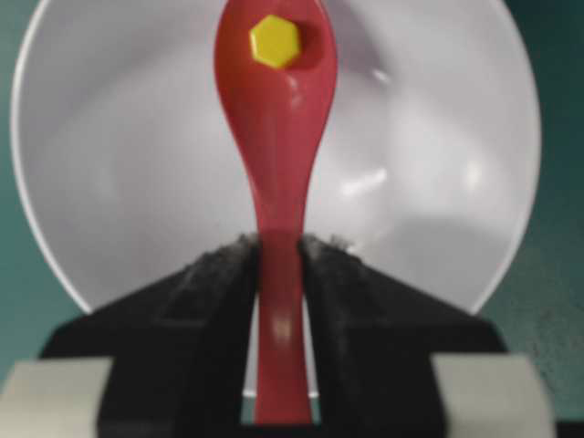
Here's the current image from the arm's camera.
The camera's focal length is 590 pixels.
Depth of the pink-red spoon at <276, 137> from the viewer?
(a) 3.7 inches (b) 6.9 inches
b
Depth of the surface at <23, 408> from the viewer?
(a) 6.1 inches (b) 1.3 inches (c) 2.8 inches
c
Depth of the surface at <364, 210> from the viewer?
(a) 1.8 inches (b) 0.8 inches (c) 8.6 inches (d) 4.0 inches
c
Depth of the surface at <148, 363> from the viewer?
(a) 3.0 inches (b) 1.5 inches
a
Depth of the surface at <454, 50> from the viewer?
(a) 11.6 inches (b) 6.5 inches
b
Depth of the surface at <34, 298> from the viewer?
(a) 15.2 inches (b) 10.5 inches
b
